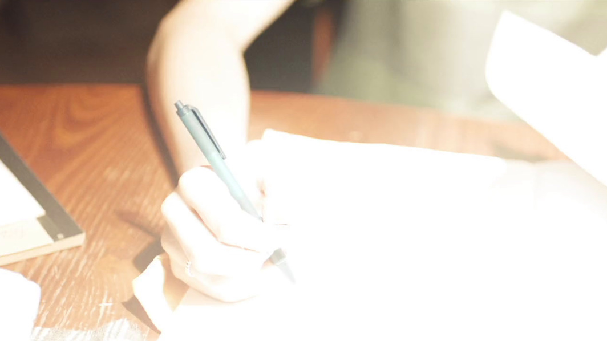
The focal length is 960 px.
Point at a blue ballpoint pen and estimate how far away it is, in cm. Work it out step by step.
Location: (222, 168)
Opposite edges: (179, 100), (292, 279)
Span in pixels = √((292 - 179)² + (279 - 100)²) = 212 px
Physical span ≈ 13.8 cm
Depth = focal length × physical span / span in pixels = 960 × 13.8 / 212 = 62.5 cm
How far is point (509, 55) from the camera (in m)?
0.64
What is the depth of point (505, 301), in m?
0.60
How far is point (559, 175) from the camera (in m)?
0.71
